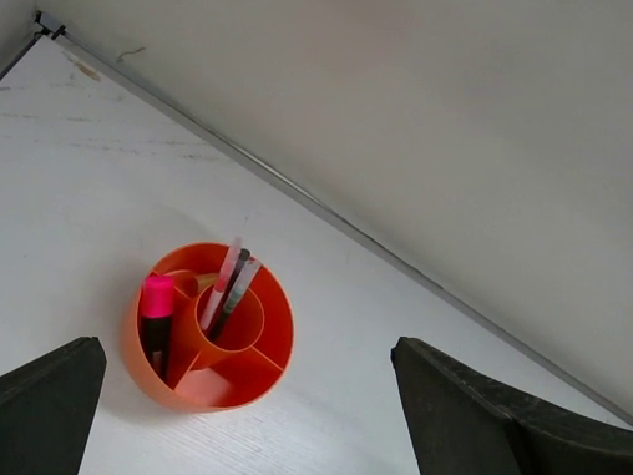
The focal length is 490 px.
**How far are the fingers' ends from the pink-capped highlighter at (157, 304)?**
26.6 centimetres

